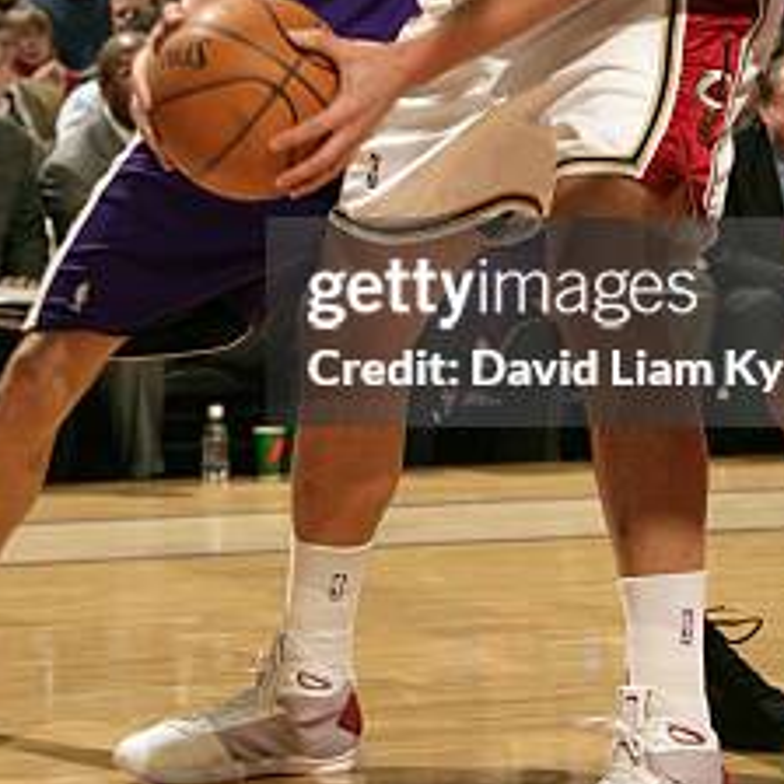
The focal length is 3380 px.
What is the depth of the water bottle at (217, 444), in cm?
959.4
